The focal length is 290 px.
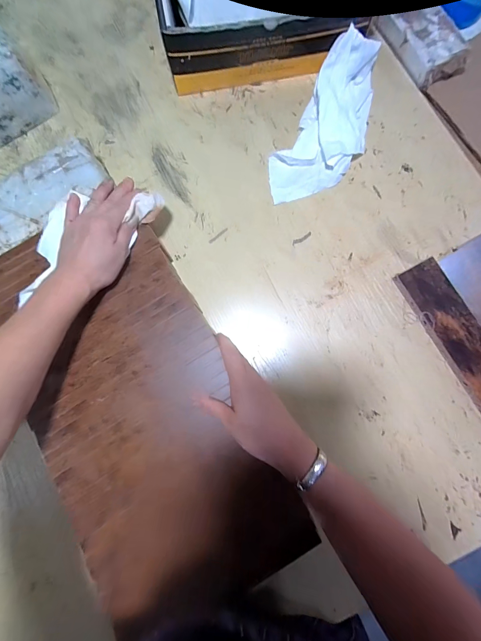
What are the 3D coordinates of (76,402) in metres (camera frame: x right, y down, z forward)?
(-0.204, 0.102, 0.357)

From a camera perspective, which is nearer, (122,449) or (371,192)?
(122,449)

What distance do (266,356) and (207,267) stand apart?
0.527 feet

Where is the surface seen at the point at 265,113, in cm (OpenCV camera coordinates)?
(4.2, -34.6, 48.2)

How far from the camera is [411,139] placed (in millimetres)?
466

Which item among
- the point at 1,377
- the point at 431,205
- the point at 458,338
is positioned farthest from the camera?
the point at 431,205

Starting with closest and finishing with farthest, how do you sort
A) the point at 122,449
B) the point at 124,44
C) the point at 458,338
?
the point at 122,449, the point at 458,338, the point at 124,44

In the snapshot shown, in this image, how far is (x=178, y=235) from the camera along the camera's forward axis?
45.0 cm

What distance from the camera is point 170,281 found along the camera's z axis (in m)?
0.373

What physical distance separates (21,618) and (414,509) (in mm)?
547

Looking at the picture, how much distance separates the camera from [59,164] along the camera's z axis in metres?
0.405

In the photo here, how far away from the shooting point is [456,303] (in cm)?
40.9

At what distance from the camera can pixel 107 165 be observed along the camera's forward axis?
456 mm

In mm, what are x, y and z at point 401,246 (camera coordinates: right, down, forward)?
(245, -112, 440)

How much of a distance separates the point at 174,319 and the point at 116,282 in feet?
0.304

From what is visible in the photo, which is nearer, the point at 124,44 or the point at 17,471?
the point at 17,471

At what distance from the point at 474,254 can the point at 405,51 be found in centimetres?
36.4

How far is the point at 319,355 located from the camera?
1.354 ft

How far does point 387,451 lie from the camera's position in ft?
1.284

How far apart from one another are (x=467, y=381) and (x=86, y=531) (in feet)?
1.699

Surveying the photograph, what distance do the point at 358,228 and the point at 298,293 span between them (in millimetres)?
141

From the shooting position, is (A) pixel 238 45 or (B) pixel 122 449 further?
(A) pixel 238 45

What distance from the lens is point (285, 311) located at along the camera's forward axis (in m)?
0.427
